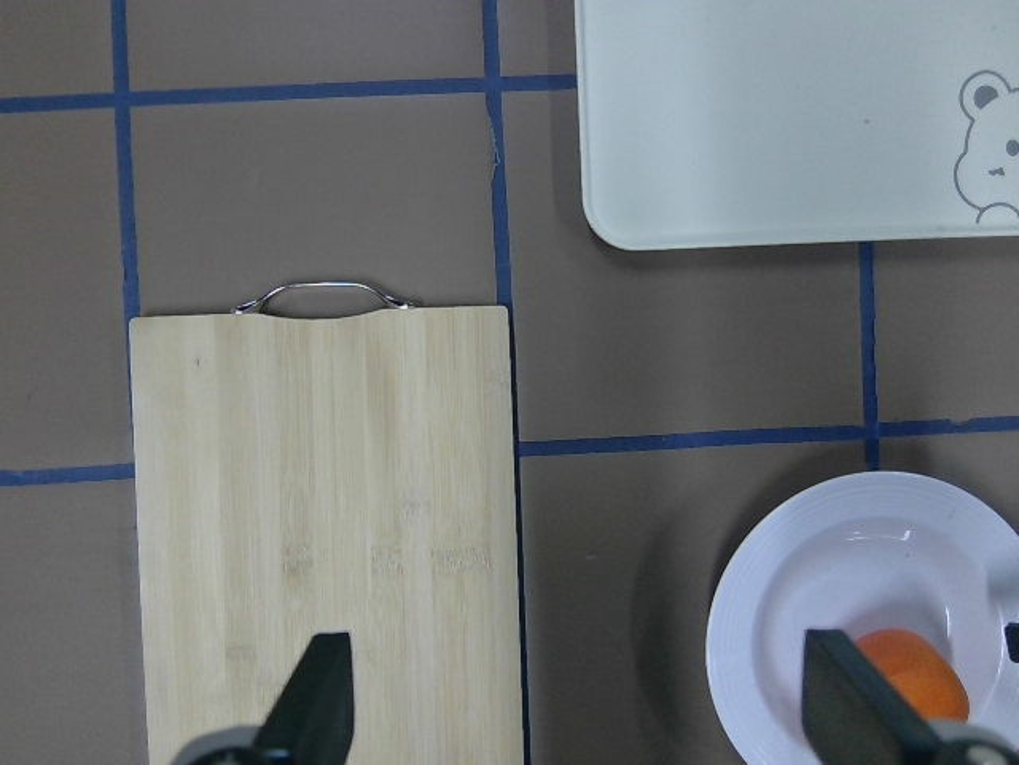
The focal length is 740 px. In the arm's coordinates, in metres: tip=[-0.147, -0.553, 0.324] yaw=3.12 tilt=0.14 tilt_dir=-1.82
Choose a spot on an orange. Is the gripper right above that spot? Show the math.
Orange: at (903, 657)
Spot straight below the gripper: (522, 483)
Offset right in the picture ≈ 0.226 m
Offset up in the picture ≈ -0.104 m
Picture right, in the arm's axes = (cos(yaw), sin(yaw)) = (cos(3.12), sin(3.12)) = (-1.000, 0.022)
Picture up, in the arm's axes = (-sin(yaw), cos(yaw)) = (-0.022, -1.000)
Move = offset right · picture right + offset up · picture up = 0.226 · (-1.000, 0.022) + (-0.104) · (-0.022, -1.000) = (-0.224, 0.109) m
Goal = tip + move = (-0.147, -0.553) + (-0.224, 0.109) = (-0.371, -0.444) m
Length of the move = √((-0.224)² + 0.109²) = 0.249 m
Lined up (within 0.02 m)? 0.249 ≥ 0.02, so no
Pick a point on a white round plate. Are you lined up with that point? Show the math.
White round plate: at (865, 553)
Spot straight below the gripper: (522, 483)
Offset right in the picture ≈ 0.223 m
Offset up in the picture ≈ -0.050 m
Picture right, in the arm's axes = (cos(yaw), sin(yaw)) = (cos(3.12), sin(3.12)) = (-1.000, 0.022)
Picture up, in the arm's axes = (-sin(yaw), cos(yaw)) = (-0.022, -1.000)
Move = offset right · picture right + offset up · picture up = 0.223 · (-1.000, 0.022) + (-0.050) · (-0.022, -1.000) = (-0.222, 0.055) m
Goal = tip + move = (-0.147, -0.553) + (-0.222, 0.055) = (-0.369, -0.498) m
Length of the move = √((-0.222)² + 0.055²) = 0.229 m
Lined up (within 0.02 m)? 0.229 ≥ 0.02, so no
